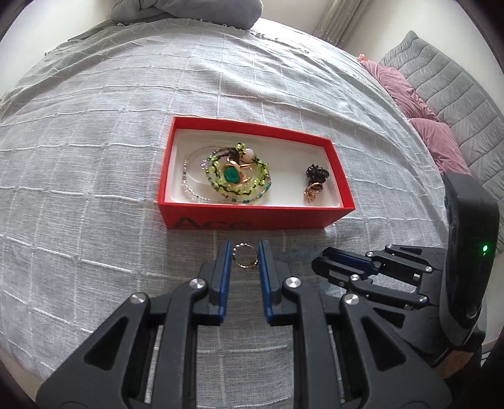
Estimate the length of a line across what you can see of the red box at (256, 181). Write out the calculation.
Real size: about 10.6 cm
Opposite edges: (255, 229), (258, 124)
Size in pixels = sqrt((258 - 255)^2 + (229 - 124)^2) = 105 px
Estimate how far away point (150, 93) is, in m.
0.250
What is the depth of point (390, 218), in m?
0.270
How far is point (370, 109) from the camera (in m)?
0.490
